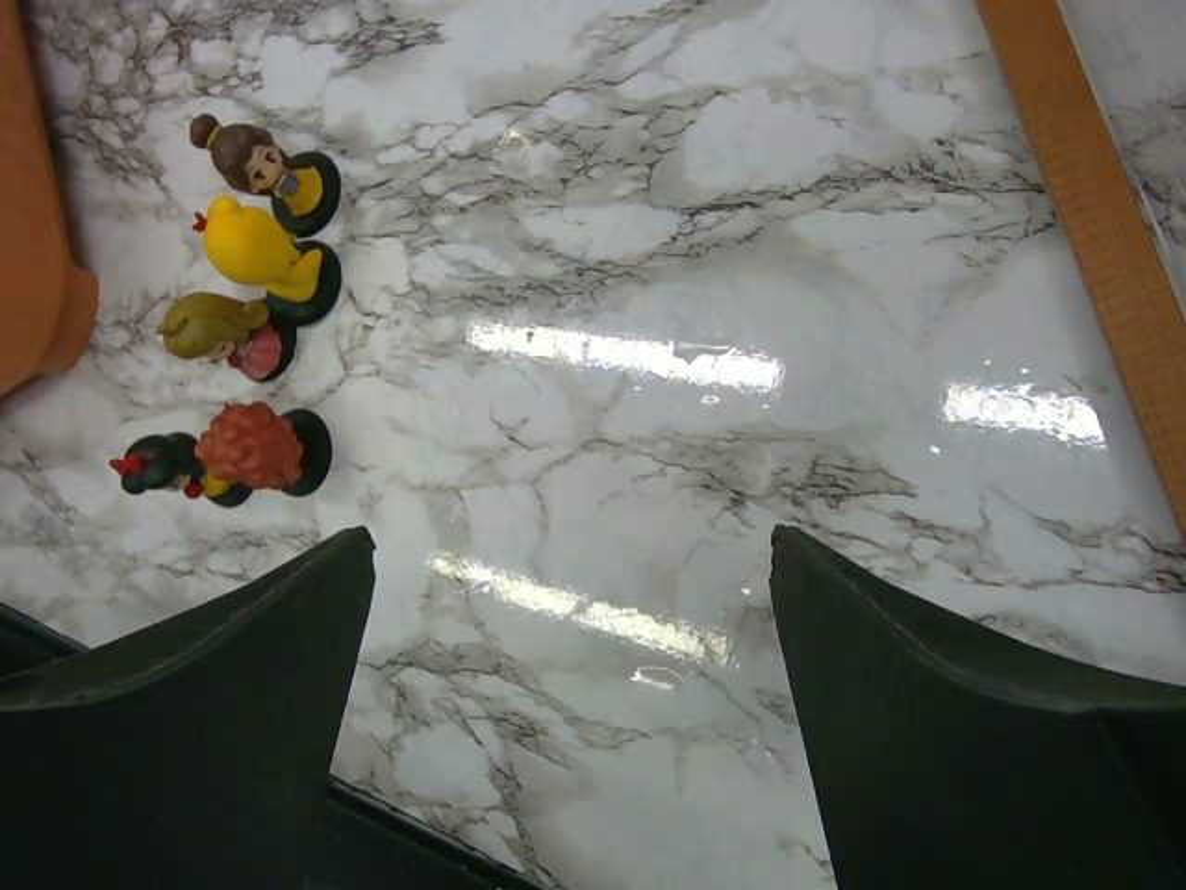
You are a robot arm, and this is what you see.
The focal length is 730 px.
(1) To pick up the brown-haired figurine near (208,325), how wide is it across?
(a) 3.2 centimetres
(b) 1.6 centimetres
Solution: a
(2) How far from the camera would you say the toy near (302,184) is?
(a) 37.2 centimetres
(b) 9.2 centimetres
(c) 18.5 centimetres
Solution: a
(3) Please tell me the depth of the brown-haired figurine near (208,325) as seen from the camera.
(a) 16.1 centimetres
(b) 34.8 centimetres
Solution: b
